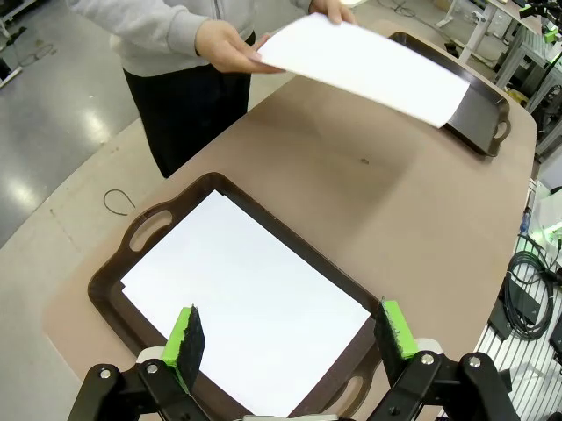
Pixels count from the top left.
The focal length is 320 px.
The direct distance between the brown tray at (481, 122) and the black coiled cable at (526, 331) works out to 536 millimeters.
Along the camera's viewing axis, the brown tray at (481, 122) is 660 millimeters out.
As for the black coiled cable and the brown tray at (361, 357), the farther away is the black coiled cable.
